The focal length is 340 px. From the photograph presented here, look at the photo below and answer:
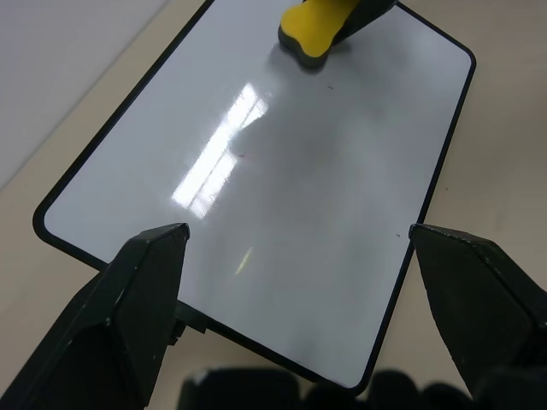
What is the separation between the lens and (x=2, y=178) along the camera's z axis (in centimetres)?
21.3

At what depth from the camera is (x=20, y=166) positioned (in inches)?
8.61

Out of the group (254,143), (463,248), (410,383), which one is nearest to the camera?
(410,383)

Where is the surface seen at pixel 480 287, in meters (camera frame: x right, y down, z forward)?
(0.045, 0.018, 0.072)

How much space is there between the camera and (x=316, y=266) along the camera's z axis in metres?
0.187

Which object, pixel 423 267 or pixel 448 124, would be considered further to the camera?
pixel 448 124

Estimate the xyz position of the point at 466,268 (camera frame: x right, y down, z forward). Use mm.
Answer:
(44, 14, 77)

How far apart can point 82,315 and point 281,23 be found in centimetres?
19.1

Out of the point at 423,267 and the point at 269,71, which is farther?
the point at 269,71

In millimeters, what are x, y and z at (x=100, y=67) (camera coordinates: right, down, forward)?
(-129, -104, 249)

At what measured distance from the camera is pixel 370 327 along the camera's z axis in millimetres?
182

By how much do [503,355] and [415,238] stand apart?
0.044 m

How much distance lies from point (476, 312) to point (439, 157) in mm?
188

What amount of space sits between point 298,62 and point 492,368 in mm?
204

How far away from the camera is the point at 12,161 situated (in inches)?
8.70

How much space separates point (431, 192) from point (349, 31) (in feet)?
0.379

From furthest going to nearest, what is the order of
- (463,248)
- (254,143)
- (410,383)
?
(254,143)
(463,248)
(410,383)

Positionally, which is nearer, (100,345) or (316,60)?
(100,345)

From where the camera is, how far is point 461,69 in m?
0.266

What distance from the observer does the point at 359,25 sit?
19.0 cm

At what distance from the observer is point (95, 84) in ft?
0.800

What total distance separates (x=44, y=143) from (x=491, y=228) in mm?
313

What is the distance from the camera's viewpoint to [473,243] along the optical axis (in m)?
0.077
